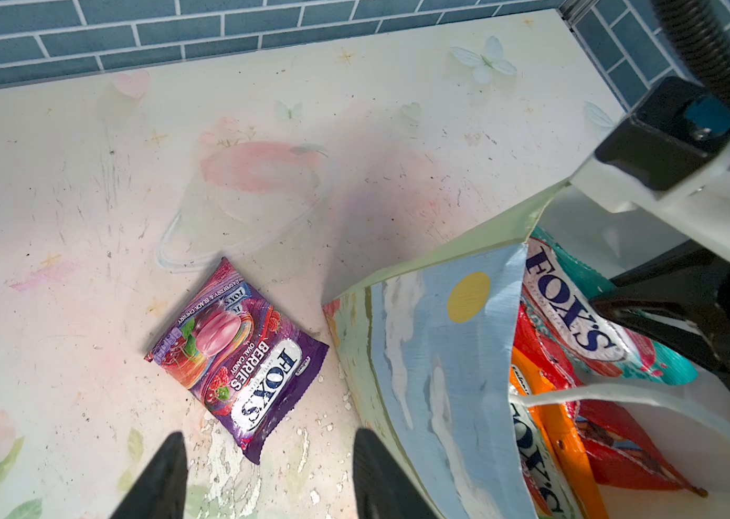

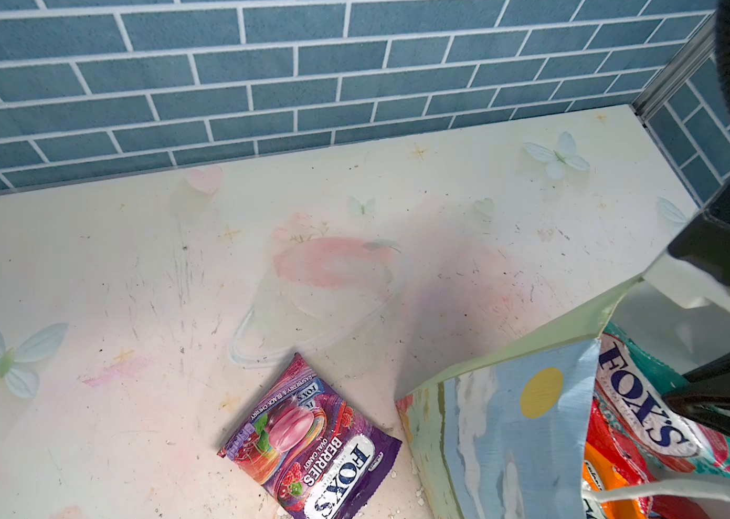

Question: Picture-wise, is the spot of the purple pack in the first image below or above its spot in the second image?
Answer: above

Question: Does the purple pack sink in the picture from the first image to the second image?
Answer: yes

